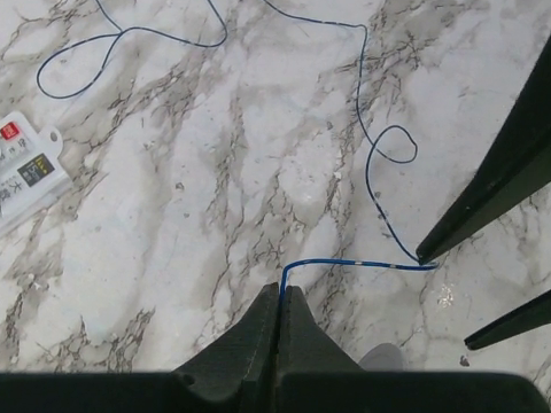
what depth is the spot at pixel (264, 216) at
[1] 0.379 metres [2] 0.261 metres
[1] 0.379 metres

Distance, the spot at pixel (13, 191) to the spot at pixel (264, 216)?
[1] 0.207 metres [2] 0.113 metres [3] 0.382 metres
[1] 0.207 metres

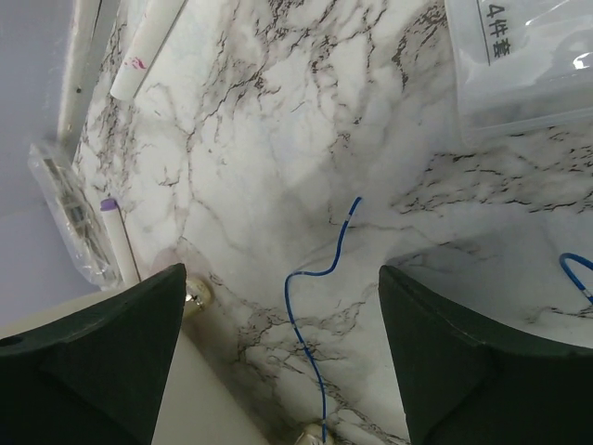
what depth is the spot at pixel (101, 324) at
[1] 0.086 metres [2] 0.169 metres [3] 0.332 metres [4] 0.044 metres
[1] 0.086 metres

Distance, the spot at pixel (555, 194) to the spot at pixel (101, 324)?
[1] 0.126 metres [2] 0.059 metres
[1] 0.126 metres

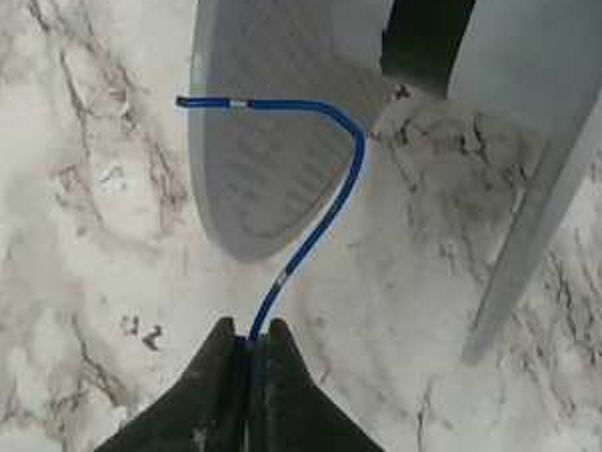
what depth is the spot at pixel (339, 227) at
[1] 0.303 metres [2] 0.198 metres [3] 0.130 metres
[1] 0.303 metres

Distance, the spot at pixel (309, 307) to the spot at pixel (29, 315)?
[1] 0.197 metres [2] 0.119 metres
[2] 0.119 metres

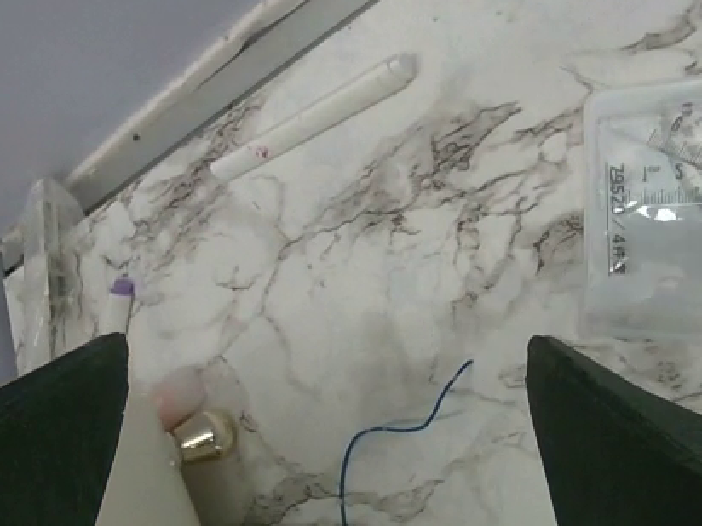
what depth is the spot at pixel (464, 327) at
[1] 0.259 metres [2] 0.132 metres
[1] 0.259 metres

Distance, the spot at pixel (312, 176) to the spot at pixel (33, 433)?
[1] 0.469 metres [2] 0.218 metres
[2] 0.218 metres

